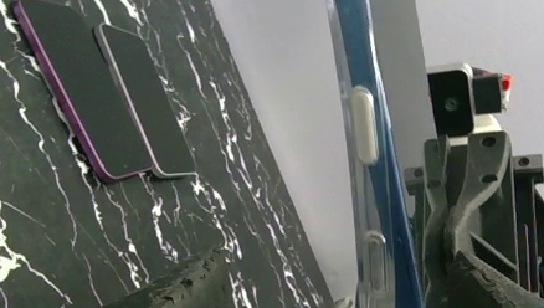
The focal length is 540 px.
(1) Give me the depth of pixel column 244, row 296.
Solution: About 54.1 centimeters from the camera.
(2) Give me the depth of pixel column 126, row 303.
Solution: About 10.5 centimeters from the camera.
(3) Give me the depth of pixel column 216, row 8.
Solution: About 84.0 centimeters from the camera.
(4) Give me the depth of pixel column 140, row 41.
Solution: About 55.6 centimeters from the camera.
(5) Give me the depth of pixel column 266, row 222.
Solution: About 66.3 centimeters from the camera.
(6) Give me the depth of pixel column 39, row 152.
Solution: About 37.7 centimeters from the camera.
